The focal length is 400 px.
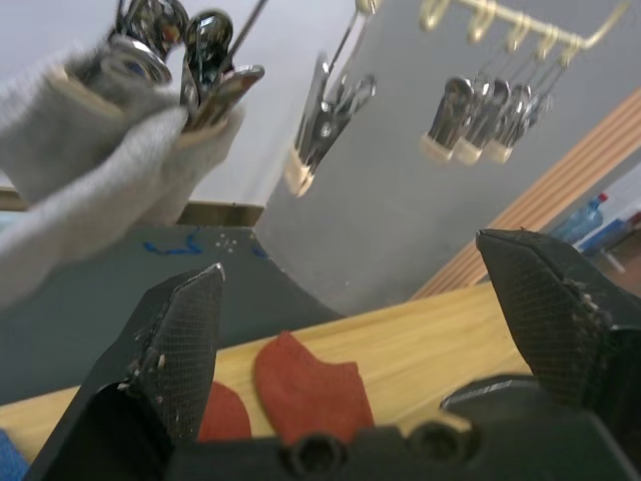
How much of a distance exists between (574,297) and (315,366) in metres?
0.277

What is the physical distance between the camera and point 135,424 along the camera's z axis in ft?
0.204

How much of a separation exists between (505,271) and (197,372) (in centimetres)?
7.3

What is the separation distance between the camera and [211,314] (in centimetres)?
9.7

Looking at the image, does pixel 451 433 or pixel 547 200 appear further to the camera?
pixel 547 200

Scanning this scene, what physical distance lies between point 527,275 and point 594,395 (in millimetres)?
26

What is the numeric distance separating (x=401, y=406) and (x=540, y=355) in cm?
29.4

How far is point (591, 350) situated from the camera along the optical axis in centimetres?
6.3

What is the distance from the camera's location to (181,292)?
0.265 feet

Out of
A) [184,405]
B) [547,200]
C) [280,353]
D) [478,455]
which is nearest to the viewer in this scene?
[478,455]

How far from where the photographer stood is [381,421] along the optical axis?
0.322 m

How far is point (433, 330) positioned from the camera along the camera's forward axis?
43.7 cm

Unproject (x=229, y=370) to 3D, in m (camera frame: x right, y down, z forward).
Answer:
(-0.067, 0.096, 0.287)

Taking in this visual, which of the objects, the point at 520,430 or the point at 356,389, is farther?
the point at 356,389

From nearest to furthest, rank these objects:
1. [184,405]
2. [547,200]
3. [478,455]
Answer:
1. [478,455]
2. [184,405]
3. [547,200]

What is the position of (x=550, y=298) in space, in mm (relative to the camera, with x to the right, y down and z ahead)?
(43, 11, 74)

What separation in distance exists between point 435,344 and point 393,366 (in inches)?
2.96

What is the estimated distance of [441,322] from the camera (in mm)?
455

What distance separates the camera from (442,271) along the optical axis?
0.551 m

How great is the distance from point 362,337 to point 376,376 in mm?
38

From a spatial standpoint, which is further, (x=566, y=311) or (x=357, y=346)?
(x=357, y=346)

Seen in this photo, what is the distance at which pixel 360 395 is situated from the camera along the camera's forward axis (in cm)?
31.9

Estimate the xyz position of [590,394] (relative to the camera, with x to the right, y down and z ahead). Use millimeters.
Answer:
(44, 26, 65)
